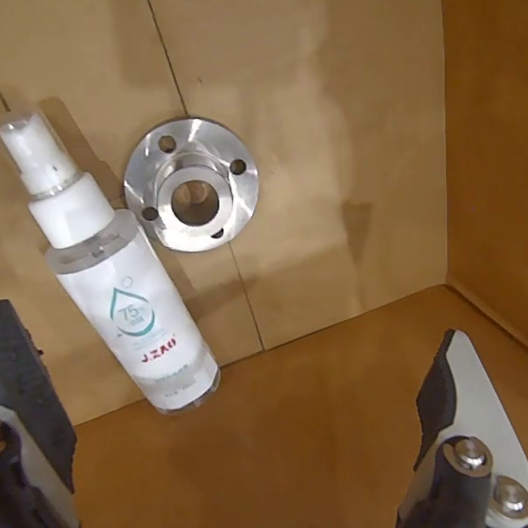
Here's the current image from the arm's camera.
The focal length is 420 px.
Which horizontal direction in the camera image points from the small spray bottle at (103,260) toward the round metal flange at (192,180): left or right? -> right
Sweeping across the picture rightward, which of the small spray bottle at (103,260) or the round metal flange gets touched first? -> the small spray bottle
